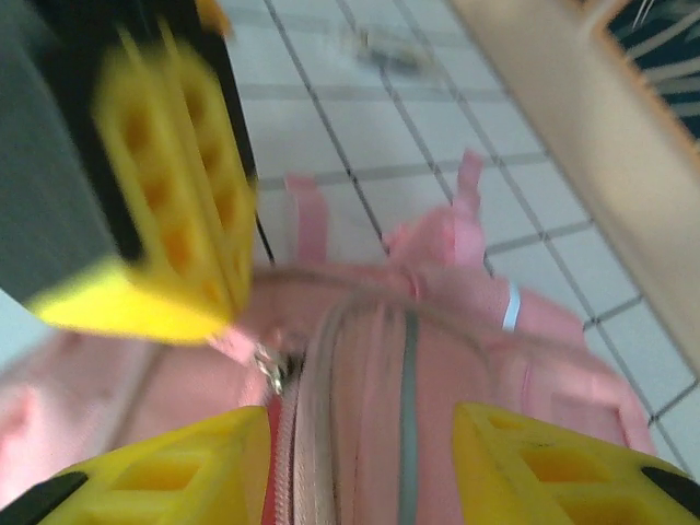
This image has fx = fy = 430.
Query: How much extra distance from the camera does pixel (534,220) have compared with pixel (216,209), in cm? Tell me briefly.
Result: Close to 35.4 cm.
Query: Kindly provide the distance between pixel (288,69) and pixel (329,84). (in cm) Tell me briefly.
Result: Just about 4.3 cm.
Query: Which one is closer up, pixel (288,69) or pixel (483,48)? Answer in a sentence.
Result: Pixel (288,69) is in front.
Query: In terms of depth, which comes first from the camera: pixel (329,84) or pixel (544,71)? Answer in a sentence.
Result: It's pixel (329,84).
